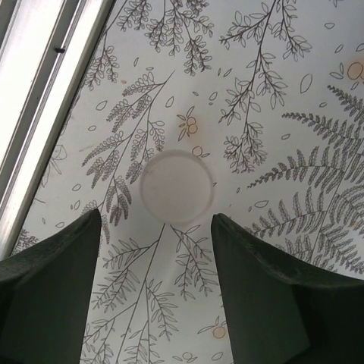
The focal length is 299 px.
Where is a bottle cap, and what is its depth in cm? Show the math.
Position in the image: (177, 186)
Endpoints: (150, 161), (202, 213)
Apparent span = sqrt((202 - 150)^2 + (213 - 161)^2) = 74 px
True span: about 4.3 cm
Distance from the camera = focal length * true span / apparent span = 299 * 4.3 / 74 = 17.4 cm
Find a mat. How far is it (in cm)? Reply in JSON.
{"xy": [309, 99], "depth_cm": 16.1}
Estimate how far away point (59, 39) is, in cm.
15.6
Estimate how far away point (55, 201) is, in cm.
17.1
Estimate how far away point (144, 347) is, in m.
0.191
